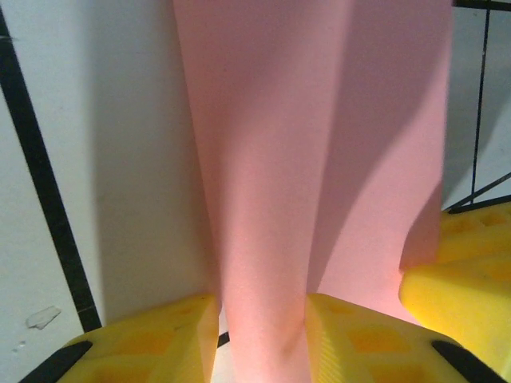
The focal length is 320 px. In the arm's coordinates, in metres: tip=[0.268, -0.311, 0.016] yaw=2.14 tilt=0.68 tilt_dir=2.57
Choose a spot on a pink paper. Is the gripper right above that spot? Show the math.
Pink paper: at (319, 159)
Spot straight below the gripper: (255, 305)
Error right in the image ≈ 0.023 m
Error up in the image ≈ 0.043 m
Image right, in the arm's axes = (cos(yaw), sin(yaw)) = (cos(2.14), sin(2.14)) = (-0.539, 0.842)
Image up, in the arm's axes = (-sin(yaw), cos(yaw)) = (-0.842, -0.539)
Move = error right × image right + error up × image up = 0.023 × (-0.539, 0.842) + 0.043 × (-0.842, -0.539) = (-0.049, -0.004) m
New position = tip + move = (0.268, -0.311) + (-0.049, -0.004) = (0.219, -0.315) m
Length of the move = √((-0.049)² + (-0.004)²) = 0.049 m
Lined up (within 0.02 m)? 0.049 ≥ 0.02, so no
